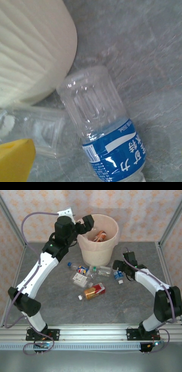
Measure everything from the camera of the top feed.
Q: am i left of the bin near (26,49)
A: no
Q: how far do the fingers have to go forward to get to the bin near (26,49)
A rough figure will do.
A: 9cm more.
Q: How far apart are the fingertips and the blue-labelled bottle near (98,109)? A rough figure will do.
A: Roughly 6cm.
